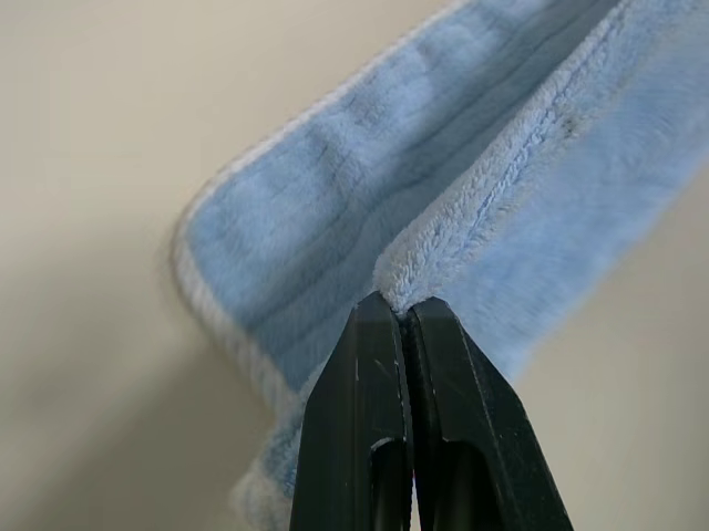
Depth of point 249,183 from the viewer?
It's roughly 173 mm from the lens.
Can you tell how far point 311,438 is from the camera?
I'd say 60 mm.
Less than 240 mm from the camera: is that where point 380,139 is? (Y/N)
Y
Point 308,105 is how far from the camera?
185 mm or so.
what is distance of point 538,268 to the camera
It's about 133 mm away.
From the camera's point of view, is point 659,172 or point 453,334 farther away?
Point 659,172 sits farther back.
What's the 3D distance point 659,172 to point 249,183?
My estimate is 148 mm.
